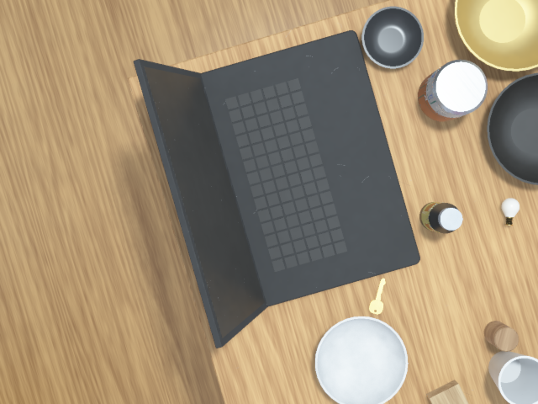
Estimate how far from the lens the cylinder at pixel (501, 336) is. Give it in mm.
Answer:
1076 millimeters from the camera.
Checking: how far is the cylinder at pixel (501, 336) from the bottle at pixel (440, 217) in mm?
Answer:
Estimated: 204 millimeters.
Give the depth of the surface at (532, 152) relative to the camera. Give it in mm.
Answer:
Approximately 1122 millimeters.
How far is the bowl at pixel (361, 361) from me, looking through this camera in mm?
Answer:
It's 1126 millimeters away.
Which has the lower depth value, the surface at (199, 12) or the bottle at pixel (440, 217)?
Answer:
The bottle at pixel (440, 217) is nearer.
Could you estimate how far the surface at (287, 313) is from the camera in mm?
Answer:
Close to 1129 millimeters.
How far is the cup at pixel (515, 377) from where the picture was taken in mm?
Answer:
1127 millimeters from the camera.
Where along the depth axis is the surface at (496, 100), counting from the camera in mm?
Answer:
About 1080 millimeters.
